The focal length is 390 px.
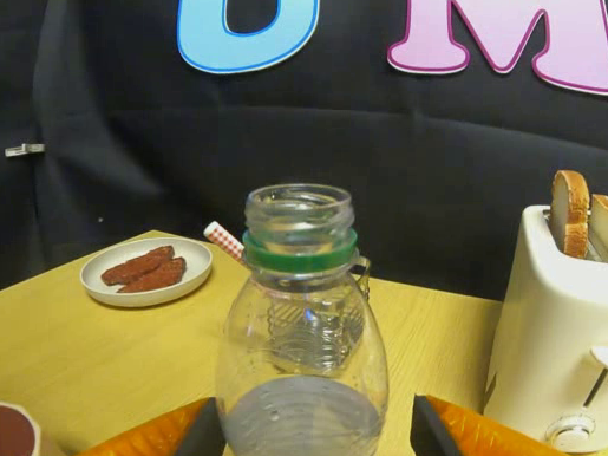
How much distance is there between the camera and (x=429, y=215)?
54.3 centimetres

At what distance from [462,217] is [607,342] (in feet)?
1.252

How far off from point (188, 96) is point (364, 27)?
1.160ft

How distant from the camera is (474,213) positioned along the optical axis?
1.675ft

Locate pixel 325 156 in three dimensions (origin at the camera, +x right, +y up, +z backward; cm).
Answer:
(3.2, 12.7, -58.9)

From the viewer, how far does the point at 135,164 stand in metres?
0.797

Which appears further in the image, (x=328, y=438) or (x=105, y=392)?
(x=105, y=392)

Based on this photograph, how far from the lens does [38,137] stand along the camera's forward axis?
827 millimetres

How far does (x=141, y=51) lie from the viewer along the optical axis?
2.264 ft

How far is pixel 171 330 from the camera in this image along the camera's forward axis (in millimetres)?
421

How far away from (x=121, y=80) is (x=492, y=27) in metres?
0.737

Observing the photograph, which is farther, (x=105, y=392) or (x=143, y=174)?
(x=143, y=174)

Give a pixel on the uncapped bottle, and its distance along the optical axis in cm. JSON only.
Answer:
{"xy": [302, 375], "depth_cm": 10.1}

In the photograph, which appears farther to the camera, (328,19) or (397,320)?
(328,19)

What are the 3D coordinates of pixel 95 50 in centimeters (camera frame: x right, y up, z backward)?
(-51.3, 50.4, -75.1)

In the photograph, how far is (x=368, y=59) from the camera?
510 millimetres

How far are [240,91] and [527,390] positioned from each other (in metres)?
0.624

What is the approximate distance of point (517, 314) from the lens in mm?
229
